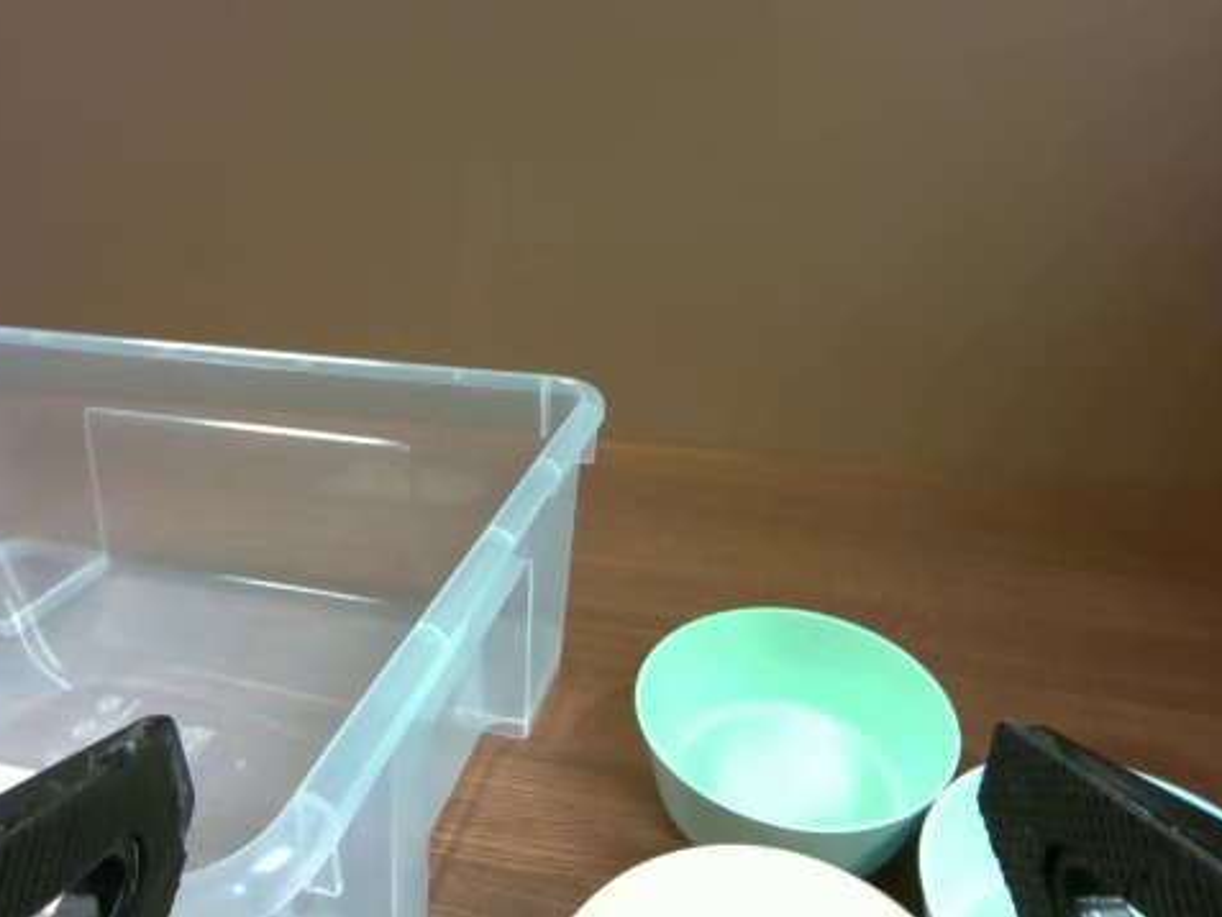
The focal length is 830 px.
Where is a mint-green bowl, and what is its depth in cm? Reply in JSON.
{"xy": [795, 713], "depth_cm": 36.3}
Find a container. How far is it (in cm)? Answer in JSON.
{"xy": [219, 536], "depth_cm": 45.0}
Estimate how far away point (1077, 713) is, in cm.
37.7
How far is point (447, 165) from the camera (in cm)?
57.5
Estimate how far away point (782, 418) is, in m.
0.619
